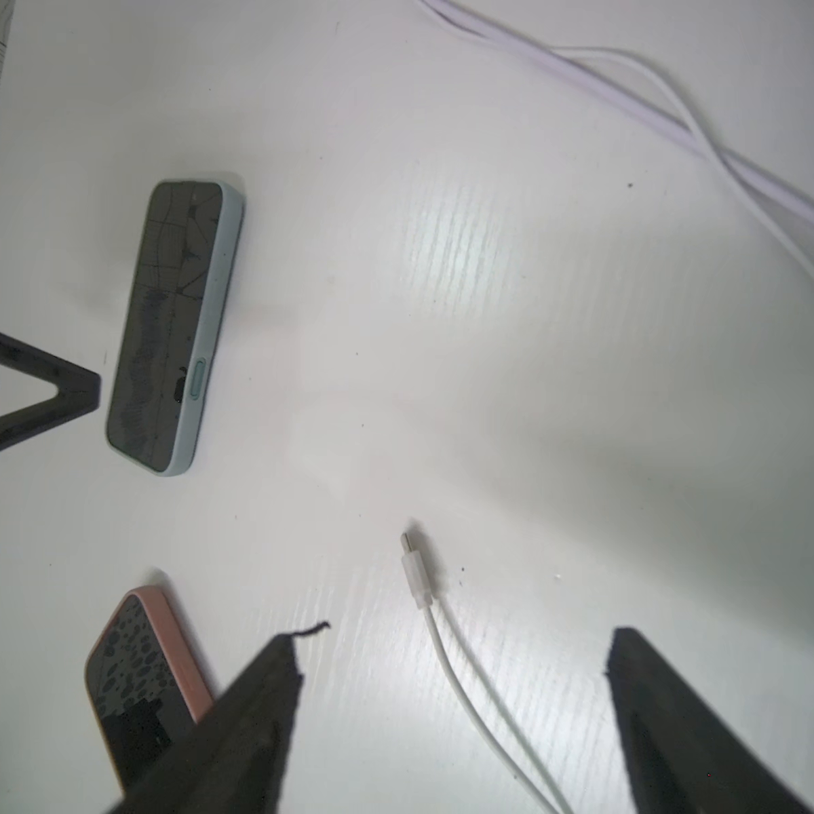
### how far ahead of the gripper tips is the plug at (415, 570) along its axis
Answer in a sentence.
Along the gripper's pointing direction, the plug at (415, 570) lies ahead of the fingertips by 2.6 inches.

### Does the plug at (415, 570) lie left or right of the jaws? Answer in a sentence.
Measured against the claw, the plug at (415, 570) lies left.

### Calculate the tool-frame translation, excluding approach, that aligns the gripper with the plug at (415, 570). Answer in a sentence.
Aligning the claw with the plug at (415, 570) in the tool frame takes 0.6 inches left and 1.6 inches down.

